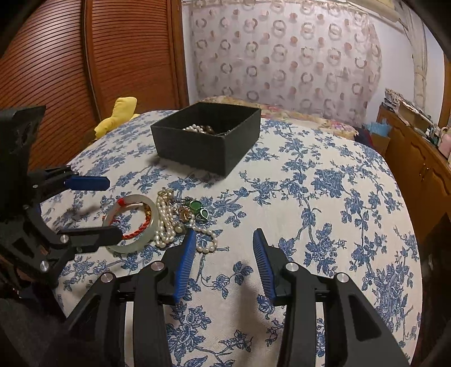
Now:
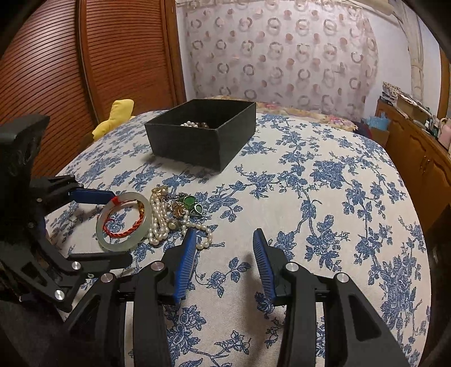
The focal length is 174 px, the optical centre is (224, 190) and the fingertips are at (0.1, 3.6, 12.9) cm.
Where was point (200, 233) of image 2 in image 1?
[206, 237]
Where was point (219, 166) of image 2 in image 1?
[224, 171]
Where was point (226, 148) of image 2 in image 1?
[231, 154]
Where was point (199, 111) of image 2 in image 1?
[204, 114]
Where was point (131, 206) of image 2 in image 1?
[137, 208]
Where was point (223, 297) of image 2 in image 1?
[228, 299]
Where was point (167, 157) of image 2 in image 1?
[172, 160]
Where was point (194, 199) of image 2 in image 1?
[200, 204]
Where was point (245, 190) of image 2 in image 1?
[248, 196]
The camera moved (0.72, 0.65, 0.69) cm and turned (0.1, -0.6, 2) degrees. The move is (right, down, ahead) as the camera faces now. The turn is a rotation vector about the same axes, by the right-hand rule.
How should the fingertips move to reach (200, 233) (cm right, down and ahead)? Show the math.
Same point in image 1: (206, 237)
Lens distortion: small
Without the rotation = (206, 237) rotated by (-0.1, 0.6, -2) degrees = (209, 238)
Disparity in x = 209 - 200 = 9 px, too small to triangulate
Depth: about 15.3 cm
Right of the camera = (x - centre x) * depth / focal length = (200 - 224) * 15.3 / 174 = -2.1 cm
Down from the camera = (y - centre y) * depth / focal length = (233 - 190) * 15.3 / 174 = 3.8 cm
From the fingertips = (right, down, depth) - fingertips = (-2.1, 3.8, 15.3) - (0.1, 3.6, 12.9) = (-2.2, 0.2, 2.4) cm
Between the fingers? no
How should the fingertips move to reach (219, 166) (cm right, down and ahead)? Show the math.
Same point in image 1: (224, 171)
Lens distortion: small
Without the rotation = (224, 171) rotated by (-0.1, 0.6, -2) degrees = (225, 171)
Disparity in x = 225 - 219 = 6 px, too small to triangulate
Depth: about 21.0 cm
Right of the camera = (x - centre x) * depth / focal length = (219 - 224) * 21.0 / 174 = -0.6 cm
Down from the camera = (y - centre y) * depth / focal length = (166 - 190) * 21.0 / 174 = -2.9 cm
From the fingertips = (right, down, depth) - fingertips = (-0.6, -2.9, 21.0) - (0.1, 3.6, 12.9) = (-0.7, -6.5, 8.1) cm
Between the fingers? no
